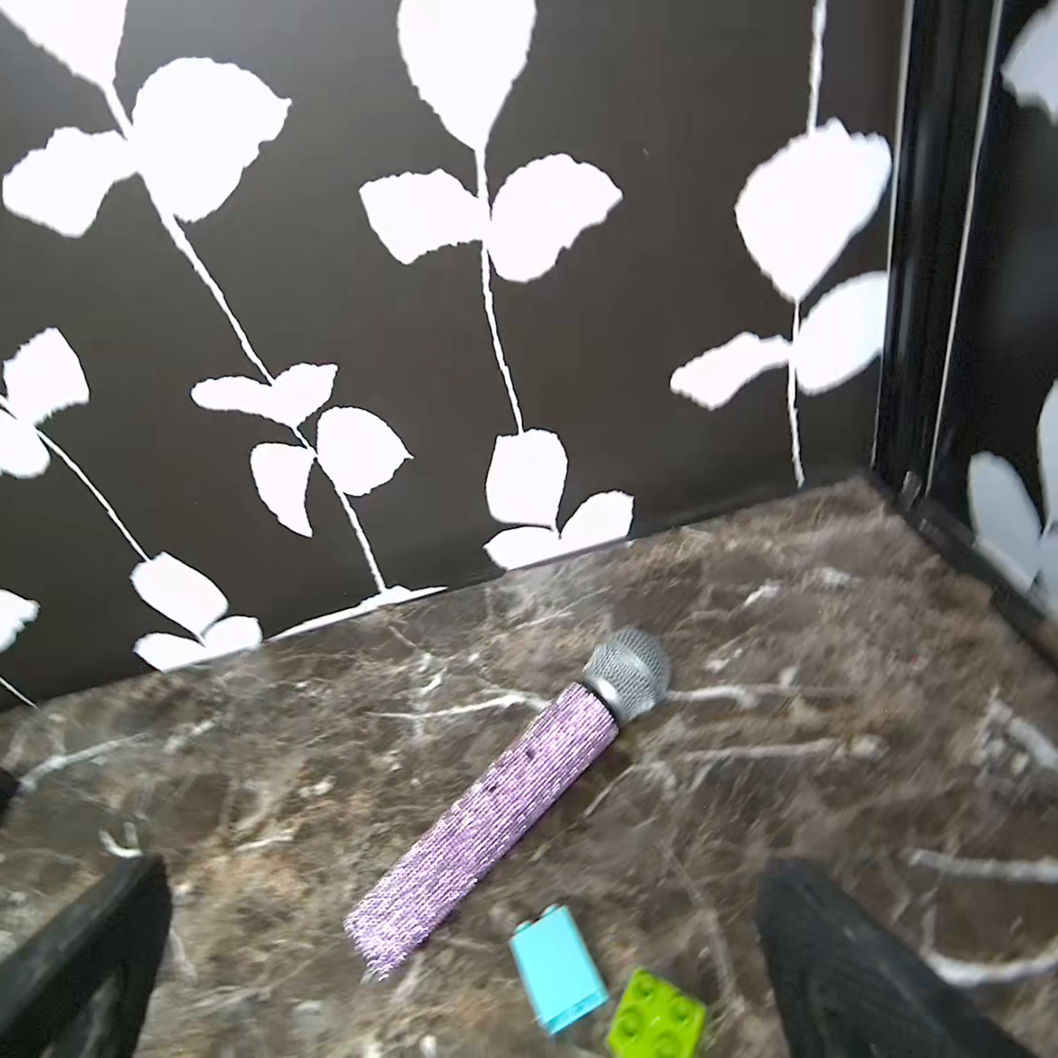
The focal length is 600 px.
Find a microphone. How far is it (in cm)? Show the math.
Pixel: (491, 815)
Endpoints: (357, 949), (659, 643)
Span in pixels = sqrt((659 - 357)**2 + (949 - 643)**2) = 430 px
Physical span ~ 23.4 cm
Distance from the camera = focal length * physical span / span in pixels = 600 * 23.4 / 430 = 32.7 cm
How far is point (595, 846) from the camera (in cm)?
33.9
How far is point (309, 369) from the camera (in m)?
0.470
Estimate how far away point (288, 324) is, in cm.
45.0
